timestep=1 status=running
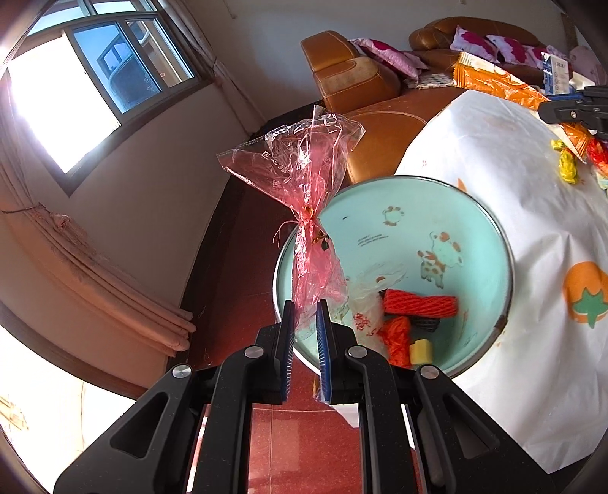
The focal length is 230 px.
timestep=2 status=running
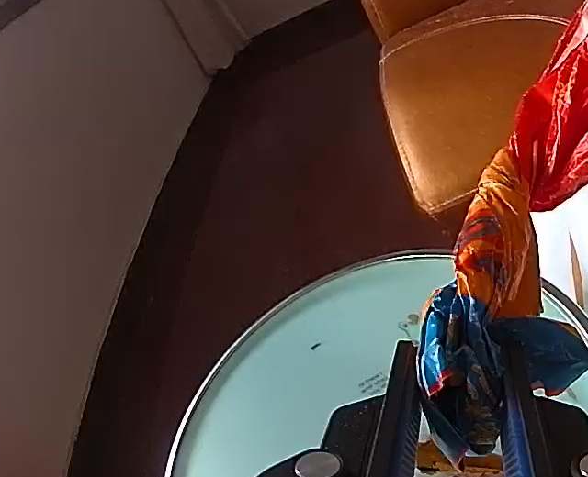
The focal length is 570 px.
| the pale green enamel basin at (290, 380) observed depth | 329 mm |
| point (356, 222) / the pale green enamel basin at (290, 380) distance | 1149 mm |
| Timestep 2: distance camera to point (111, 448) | 1243 mm |
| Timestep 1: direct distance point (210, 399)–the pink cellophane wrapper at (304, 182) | 112 mm |
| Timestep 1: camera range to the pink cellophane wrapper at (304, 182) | 127 mm |
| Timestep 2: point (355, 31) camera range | 2476 mm |
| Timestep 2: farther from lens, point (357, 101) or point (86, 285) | point (357, 101) |
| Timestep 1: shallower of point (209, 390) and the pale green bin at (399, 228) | point (209, 390) |
